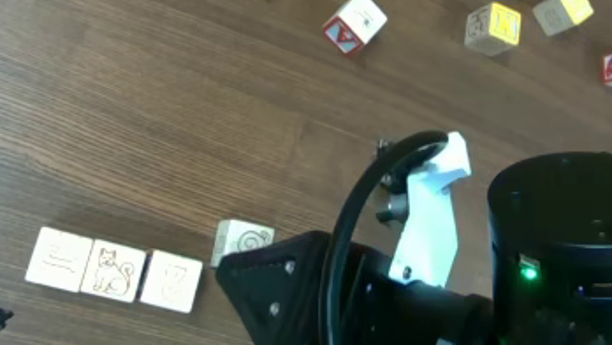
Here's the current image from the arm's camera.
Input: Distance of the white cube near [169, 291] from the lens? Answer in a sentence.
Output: It's roughly 32.9 cm from the lens.
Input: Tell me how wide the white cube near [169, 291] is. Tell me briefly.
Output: Close to 3.0 cm.
